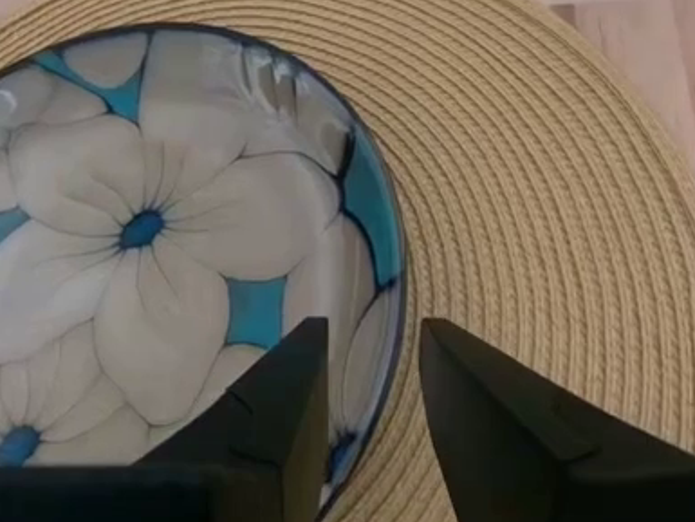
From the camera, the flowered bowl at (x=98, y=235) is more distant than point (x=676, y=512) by 0.17 meters.
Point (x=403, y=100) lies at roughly 0.22 meters from the camera.
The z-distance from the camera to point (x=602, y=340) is 0.18 meters.
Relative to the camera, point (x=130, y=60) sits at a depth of 0.22 meters.
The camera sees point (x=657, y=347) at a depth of 0.18 meters.
